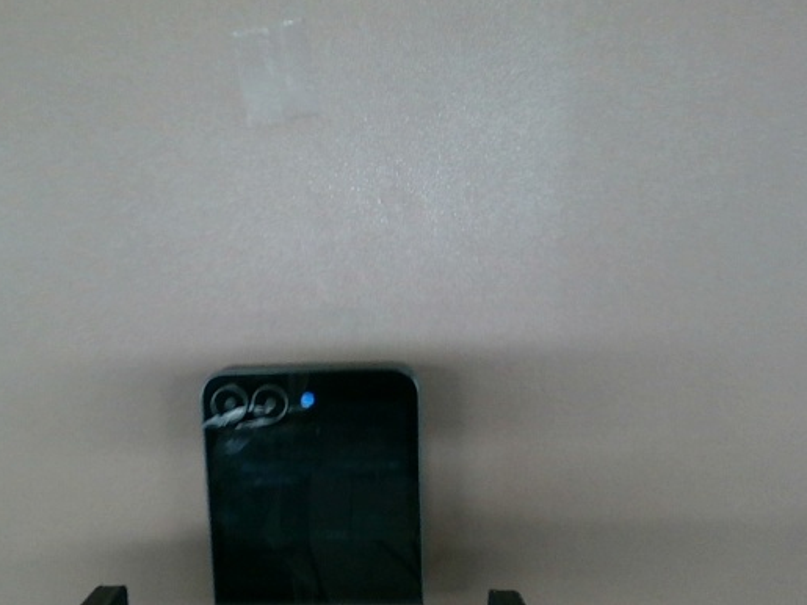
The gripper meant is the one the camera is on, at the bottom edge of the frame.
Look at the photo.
The straight-line distance between the gripper tips and the black flip phone at x=309, y=445 is 4.7 centimeters.
